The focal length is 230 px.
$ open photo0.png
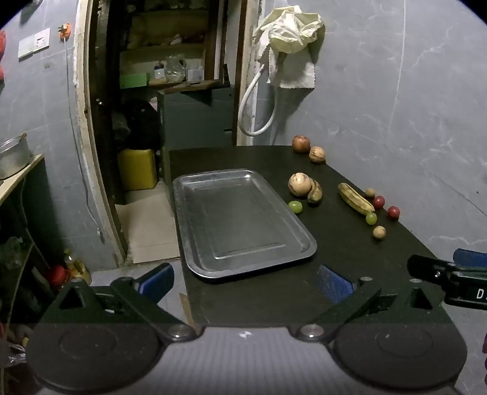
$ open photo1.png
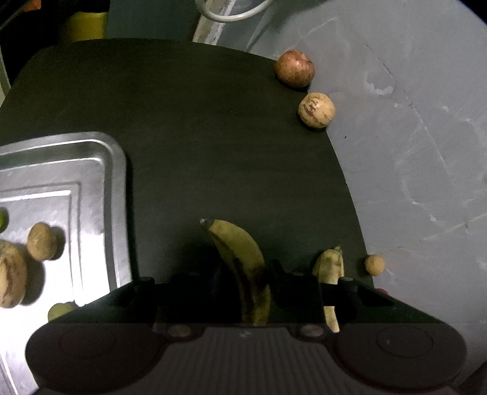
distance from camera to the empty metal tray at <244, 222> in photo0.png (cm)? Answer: The empty metal tray at <244, 222> in photo0.png sits about 40.7 centimeters away.
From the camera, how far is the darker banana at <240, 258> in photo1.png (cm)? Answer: 14.1 centimeters.
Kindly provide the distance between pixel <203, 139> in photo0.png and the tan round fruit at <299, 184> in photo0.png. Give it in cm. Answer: approx 100.2 centimeters
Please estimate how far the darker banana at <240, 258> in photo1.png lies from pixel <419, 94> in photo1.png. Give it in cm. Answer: approx 26.1 centimeters
